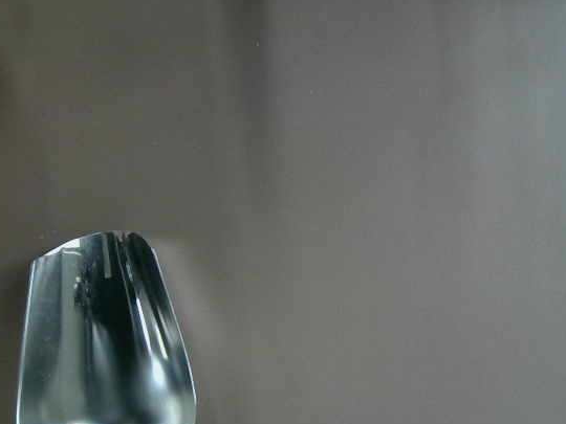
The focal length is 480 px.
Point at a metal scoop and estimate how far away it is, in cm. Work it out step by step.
Position in the image: (107, 401)
Endpoints: (20, 365), (188, 365)
Apparent span = 188 − 20 = 168 px
Physical span ≈ 8.9 cm
Depth = focal length × physical span / apparent span = 480 × 8.9 / 168 = 25.4 cm
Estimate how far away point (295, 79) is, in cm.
28.6
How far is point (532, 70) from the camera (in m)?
0.289
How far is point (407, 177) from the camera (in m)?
0.292
